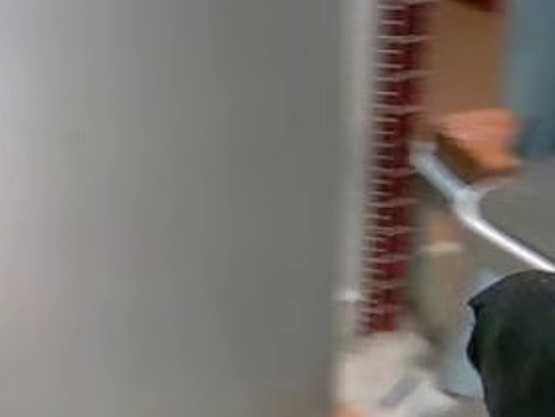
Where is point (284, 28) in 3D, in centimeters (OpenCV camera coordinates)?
(0.3, -12.2, 56.8)

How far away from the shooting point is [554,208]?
914 mm

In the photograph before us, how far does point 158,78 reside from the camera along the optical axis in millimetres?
529

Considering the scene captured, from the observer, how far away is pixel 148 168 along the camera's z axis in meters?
0.55

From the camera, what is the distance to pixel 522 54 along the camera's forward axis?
96.7cm

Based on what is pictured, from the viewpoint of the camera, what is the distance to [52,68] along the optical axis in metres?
0.48

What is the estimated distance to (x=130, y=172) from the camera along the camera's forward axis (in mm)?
547

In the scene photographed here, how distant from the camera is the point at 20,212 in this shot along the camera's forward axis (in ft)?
1.69

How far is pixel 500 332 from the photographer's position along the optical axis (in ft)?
0.33

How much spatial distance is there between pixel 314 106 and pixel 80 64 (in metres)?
0.19

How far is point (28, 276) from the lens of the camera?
53.6 cm

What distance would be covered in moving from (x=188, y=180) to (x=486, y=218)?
42.8 cm

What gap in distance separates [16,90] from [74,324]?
18.2 centimetres

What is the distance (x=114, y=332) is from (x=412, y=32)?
2.249ft

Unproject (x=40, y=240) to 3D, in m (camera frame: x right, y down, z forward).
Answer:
(-0.158, 0.021, 0.530)

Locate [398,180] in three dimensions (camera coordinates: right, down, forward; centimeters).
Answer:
(17.1, -4.0, 122.9)
